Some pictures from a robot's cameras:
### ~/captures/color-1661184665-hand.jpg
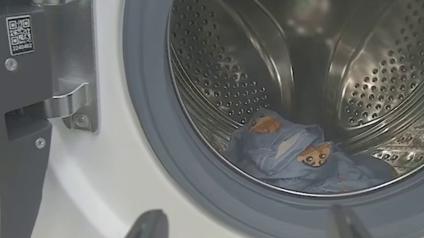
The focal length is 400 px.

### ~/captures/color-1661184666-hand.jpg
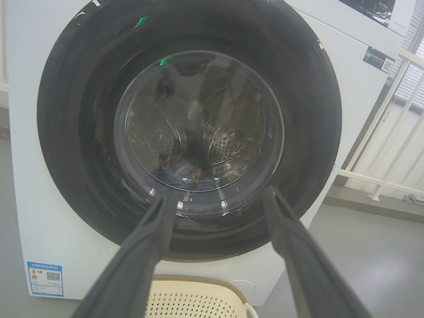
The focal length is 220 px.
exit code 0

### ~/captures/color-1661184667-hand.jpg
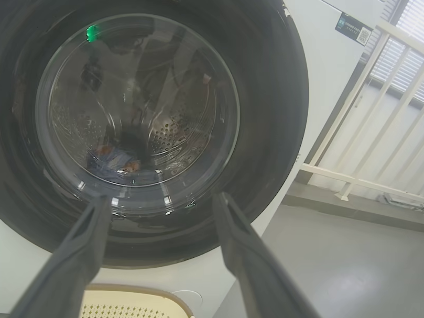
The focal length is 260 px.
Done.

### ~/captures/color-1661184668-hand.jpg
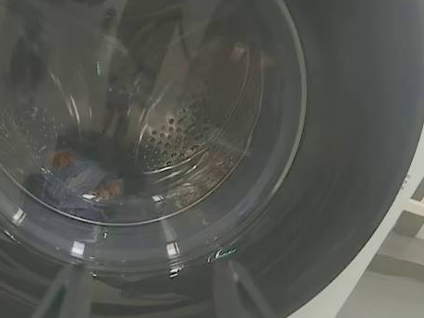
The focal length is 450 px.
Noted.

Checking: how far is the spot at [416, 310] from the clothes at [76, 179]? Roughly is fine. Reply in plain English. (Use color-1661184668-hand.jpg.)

The direct distance between the spot at [416, 310] and the clothes at [76, 179] works out to 128 centimeters.

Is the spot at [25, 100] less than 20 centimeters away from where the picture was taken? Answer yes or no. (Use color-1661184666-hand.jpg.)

no

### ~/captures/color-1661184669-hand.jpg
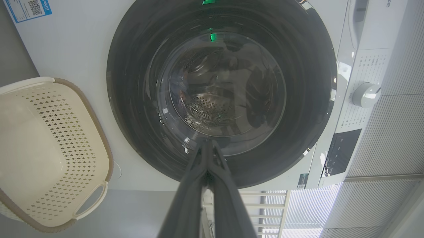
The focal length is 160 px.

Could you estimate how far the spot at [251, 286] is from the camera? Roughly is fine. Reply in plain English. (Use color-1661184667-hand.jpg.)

The spot at [251, 286] has a depth from the camera of 7 centimeters.

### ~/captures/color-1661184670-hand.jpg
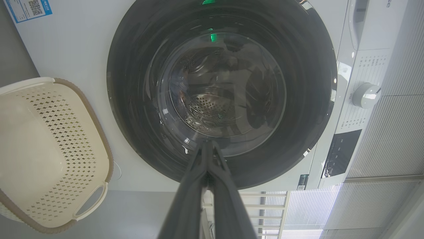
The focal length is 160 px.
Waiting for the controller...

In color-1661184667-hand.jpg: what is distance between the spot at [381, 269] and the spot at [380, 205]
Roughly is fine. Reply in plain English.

Measured point to point, the spot at [381, 269] and the spot at [380, 205] are 62 centimeters apart.

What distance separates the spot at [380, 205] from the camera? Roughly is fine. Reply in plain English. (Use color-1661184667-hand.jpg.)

The depth of the spot at [380, 205] is 177 centimeters.

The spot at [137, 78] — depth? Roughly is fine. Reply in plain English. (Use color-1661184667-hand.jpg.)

The distance from the camera to the spot at [137, 78] is 37 centimeters.

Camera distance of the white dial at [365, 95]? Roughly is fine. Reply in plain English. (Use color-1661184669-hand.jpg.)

The estimated depth of the white dial at [365, 95] from the camera is 34 centimeters.

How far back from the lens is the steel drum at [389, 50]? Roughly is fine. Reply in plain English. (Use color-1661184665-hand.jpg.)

From where the picture was taken, the steel drum at [389, 50] is about 62 centimeters away.

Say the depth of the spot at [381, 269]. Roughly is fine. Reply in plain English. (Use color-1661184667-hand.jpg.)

The distance from the camera to the spot at [381, 269] is 126 centimeters.

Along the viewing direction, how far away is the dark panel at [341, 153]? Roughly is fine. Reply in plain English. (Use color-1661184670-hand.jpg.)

From the look of it, the dark panel at [341, 153] is 43 centimeters from the camera.

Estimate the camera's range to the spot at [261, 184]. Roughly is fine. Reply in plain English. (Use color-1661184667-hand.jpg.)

The z-distance from the camera to the spot at [261, 184] is 44 centimeters.

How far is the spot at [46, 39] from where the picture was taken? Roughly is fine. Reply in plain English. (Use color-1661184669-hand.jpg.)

The depth of the spot at [46, 39] is 33 centimeters.

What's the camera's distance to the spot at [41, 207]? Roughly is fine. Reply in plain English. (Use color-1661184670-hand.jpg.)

The distance between the lens and the spot at [41, 207] is 36 centimeters.

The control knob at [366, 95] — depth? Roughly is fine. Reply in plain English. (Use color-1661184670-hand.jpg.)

The depth of the control knob at [366, 95] is 34 centimeters.

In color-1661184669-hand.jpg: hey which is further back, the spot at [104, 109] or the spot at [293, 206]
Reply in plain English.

Looking at the spot at [104, 109] and the spot at [293, 206], the one further back is the spot at [293, 206].

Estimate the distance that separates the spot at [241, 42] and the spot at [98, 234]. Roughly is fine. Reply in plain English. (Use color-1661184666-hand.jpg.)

The real-world distance between the spot at [241, 42] and the spot at [98, 234] is approximately 43 centimeters.

